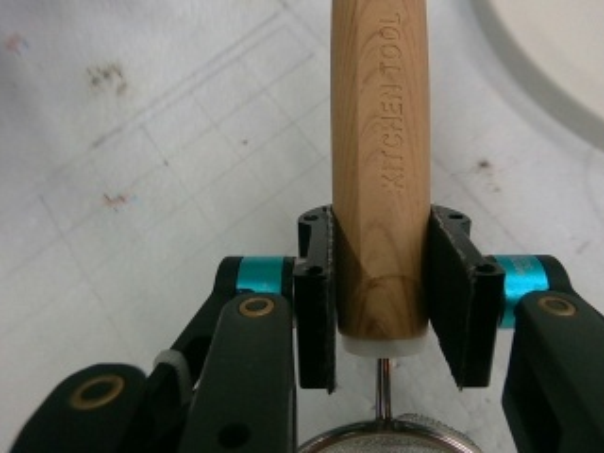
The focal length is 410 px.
Prompt: Which is closer to the camera if you compare the spot at (159, 267) and the spot at (352, 312)?
A: the spot at (352, 312)
B: the spot at (159, 267)
Response: A: the spot at (352, 312)

Prompt: The spot at (276, 38) and the spot at (12, 21): how much farther off is the second one?
A: 0.008 m
B: 0.054 m
C: 0.015 m
D: 0.029 m
Response: D: 0.029 m

Prompt: In this picture, how far from the camera is the spot at (110, 127)?
A: 0.173 m
B: 0.053 m
C: 0.030 m
D: 0.096 m
Response: A: 0.173 m

Prompt: How far away from the viewer does the spot at (133, 195) sit?
A: 0.772 m
B: 0.163 m
C: 0.273 m
D: 0.459 m
Response: B: 0.163 m

Prompt: Judging from the image, how far is the spot at (159, 267) from the spot at (110, 127)?
A: 0.126 m
B: 0.064 m
C: 0.033 m
D: 0.017 m
Response: B: 0.064 m

